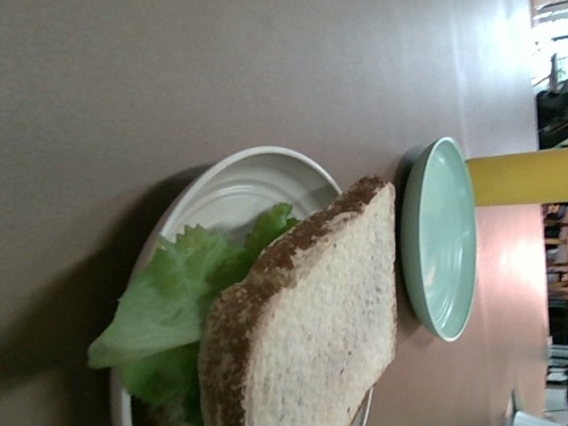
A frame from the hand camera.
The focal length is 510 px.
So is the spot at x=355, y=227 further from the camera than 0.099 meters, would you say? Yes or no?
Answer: Yes.
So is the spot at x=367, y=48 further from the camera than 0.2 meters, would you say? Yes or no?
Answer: Yes.
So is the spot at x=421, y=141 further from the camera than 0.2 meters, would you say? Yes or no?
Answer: Yes.
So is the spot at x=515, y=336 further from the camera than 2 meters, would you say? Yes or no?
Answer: No.
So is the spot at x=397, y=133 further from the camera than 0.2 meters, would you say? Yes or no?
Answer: Yes.
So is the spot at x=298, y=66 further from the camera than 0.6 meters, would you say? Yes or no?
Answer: No.
